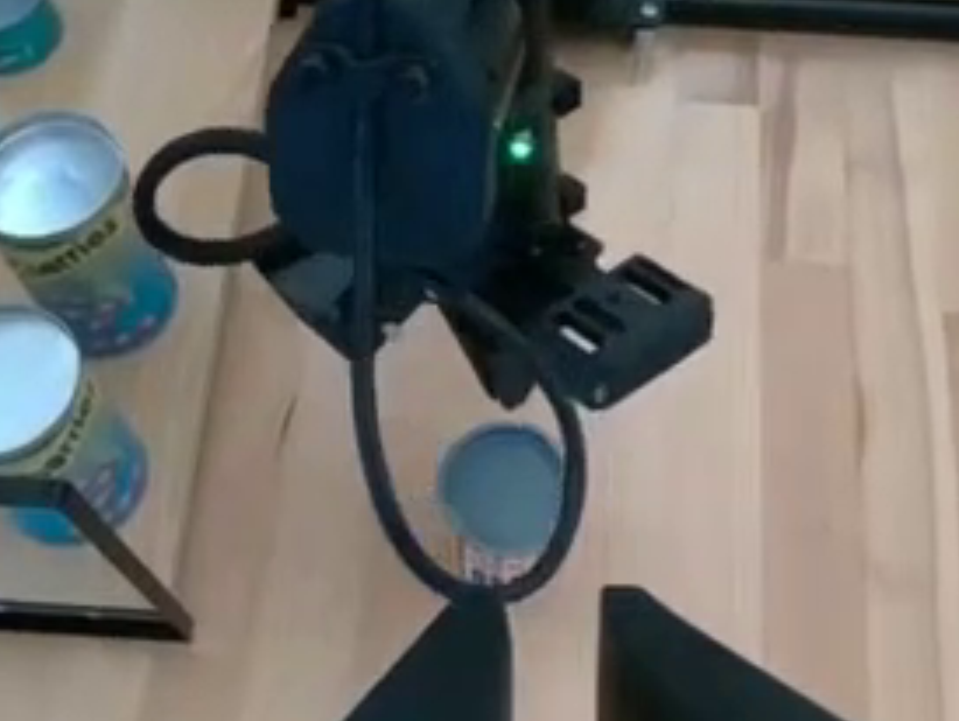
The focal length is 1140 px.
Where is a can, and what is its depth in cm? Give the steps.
Position in the image: (43, 180)
Opposite edges: (18, 122), (132, 351)
Apparent span = √((132 − 18)² + (351 − 122)²) = 256 px
Actual span ≈ 11.5 cm
Distance = focal length × actual span / apparent span = 1140 × 11.5 / 256 = 51.2 cm
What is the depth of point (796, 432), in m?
0.570
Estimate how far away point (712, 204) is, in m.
0.632
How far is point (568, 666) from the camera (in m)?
0.525
